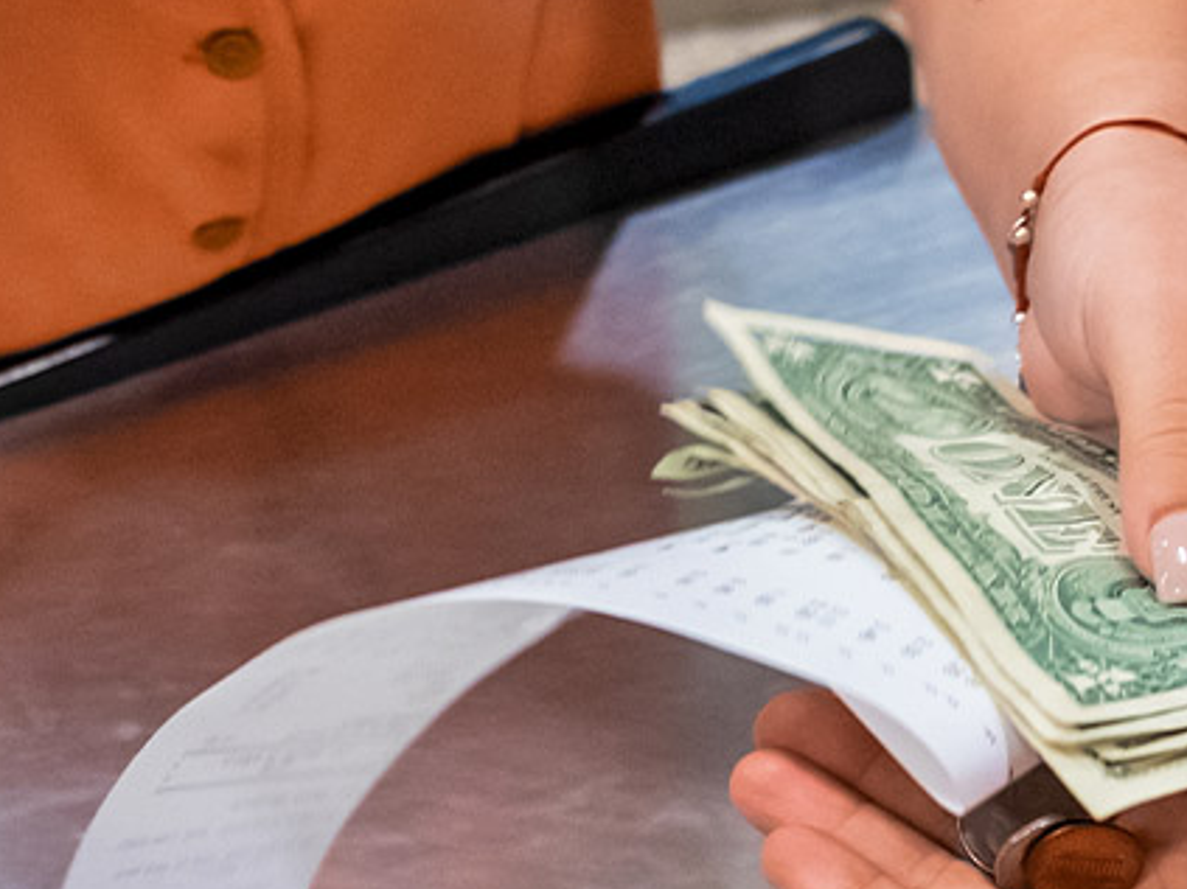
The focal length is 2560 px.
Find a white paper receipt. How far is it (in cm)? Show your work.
Pixel: (411, 660)
Edge pixels: (82, 845), (907, 601)
Apparent size = sqrt((907 - 82)**2 + (845 - 601)**2) = 860 px
Physical size ~ 15.5 cm
Depth = focal length * physical size / apparent size = 2560 * 15.5 / 860 = 46.1 cm
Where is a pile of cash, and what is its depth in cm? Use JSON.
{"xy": [1073, 567], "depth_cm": 49.5}
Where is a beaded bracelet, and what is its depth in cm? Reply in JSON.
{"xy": [1036, 189], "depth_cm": 56.3}
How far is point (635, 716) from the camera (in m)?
0.516
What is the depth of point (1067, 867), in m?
0.450
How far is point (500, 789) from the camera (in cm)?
50.2
